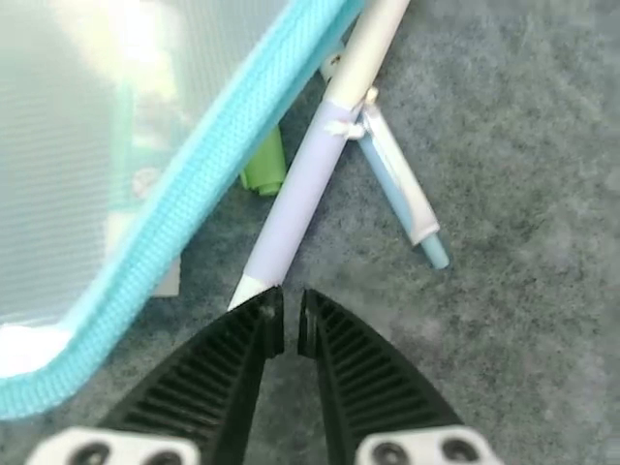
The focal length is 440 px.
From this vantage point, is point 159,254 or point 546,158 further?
point 546,158

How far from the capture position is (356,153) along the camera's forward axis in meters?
0.148

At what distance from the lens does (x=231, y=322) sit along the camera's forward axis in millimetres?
109

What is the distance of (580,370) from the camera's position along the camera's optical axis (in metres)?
0.154

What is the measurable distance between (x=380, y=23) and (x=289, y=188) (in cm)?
6.0

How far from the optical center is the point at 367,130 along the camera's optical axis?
143 mm

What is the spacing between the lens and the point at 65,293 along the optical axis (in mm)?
128

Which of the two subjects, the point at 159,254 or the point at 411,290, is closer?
the point at 159,254

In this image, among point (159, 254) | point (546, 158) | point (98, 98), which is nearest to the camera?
point (159, 254)

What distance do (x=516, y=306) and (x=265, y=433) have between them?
0.094m

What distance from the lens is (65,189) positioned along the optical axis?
13.0 cm

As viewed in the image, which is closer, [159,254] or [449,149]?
[159,254]

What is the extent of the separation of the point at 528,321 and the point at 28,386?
0.149 metres

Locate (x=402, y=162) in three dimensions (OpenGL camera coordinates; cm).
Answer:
(2.8, 2.3, -14.4)

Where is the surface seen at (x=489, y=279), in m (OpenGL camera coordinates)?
(0.059, -0.016, -0.152)

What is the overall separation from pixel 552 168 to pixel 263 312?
0.119 m

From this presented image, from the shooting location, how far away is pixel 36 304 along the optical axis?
12.6 centimetres

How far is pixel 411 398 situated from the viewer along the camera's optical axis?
8.7 cm

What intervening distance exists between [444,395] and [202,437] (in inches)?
3.68

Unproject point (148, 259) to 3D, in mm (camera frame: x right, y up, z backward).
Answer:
(-40, -6, -104)

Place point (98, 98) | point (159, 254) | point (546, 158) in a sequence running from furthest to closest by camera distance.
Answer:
point (546, 158)
point (98, 98)
point (159, 254)

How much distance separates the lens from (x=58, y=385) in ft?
0.330
